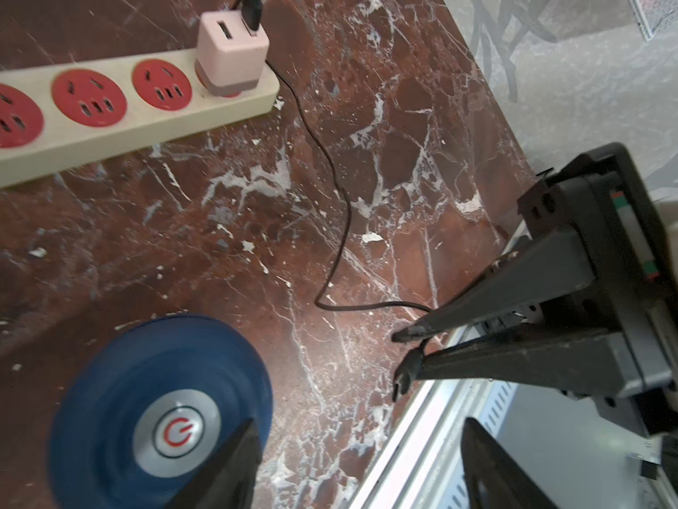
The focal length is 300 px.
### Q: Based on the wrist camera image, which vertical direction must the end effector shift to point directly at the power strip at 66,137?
Up

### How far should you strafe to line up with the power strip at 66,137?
Left 7.1 inches

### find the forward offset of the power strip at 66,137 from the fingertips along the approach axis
Approximately 5.2 inches

